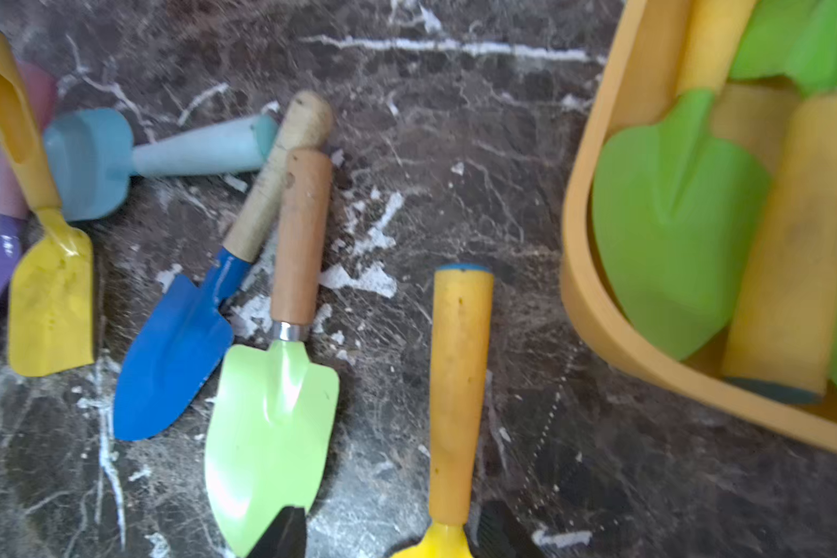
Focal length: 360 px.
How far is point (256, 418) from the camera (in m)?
0.19
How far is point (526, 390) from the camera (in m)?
0.17
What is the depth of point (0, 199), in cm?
25.1
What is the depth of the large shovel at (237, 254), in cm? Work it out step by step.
True span ≈ 21.0 cm
Opposite edges: (122, 438), (330, 109)
Span in the image = √((330 - 122)² + (438 - 109)²) = 389 px
Depth = focal length × true span / span in the image = 360 × 21.0 / 389 = 19.4 cm
